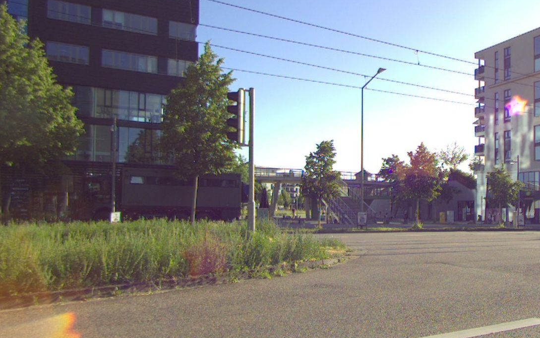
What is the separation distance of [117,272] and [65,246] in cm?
106

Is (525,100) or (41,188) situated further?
(525,100)

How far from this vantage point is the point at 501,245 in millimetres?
14186

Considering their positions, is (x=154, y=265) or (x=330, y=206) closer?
(x=154, y=265)

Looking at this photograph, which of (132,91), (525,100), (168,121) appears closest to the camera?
(168,121)

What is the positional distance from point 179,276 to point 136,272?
2.21 feet

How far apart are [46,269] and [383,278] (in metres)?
5.40

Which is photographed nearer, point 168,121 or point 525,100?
point 168,121

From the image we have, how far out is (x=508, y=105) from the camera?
6595 centimetres

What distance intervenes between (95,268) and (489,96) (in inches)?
2838

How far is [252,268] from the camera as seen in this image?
9.32 metres

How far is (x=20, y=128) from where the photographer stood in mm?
26410

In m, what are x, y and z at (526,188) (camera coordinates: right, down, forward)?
(34.72, 2.45, 62.17)

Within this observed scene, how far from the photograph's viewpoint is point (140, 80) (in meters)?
43.4

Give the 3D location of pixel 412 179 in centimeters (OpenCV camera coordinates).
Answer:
(1115, 81, 3694)

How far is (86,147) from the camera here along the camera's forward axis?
43104 millimetres

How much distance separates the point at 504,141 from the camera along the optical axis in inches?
2621

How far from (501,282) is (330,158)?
2509cm

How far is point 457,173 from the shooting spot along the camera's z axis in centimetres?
7590

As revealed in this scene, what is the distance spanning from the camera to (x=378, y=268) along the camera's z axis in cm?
987

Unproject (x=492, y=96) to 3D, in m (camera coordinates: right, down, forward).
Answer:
(32.92, -10.42, 69.21)

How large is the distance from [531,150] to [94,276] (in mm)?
66173

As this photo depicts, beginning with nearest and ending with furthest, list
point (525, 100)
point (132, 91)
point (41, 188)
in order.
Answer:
point (41, 188) → point (132, 91) → point (525, 100)
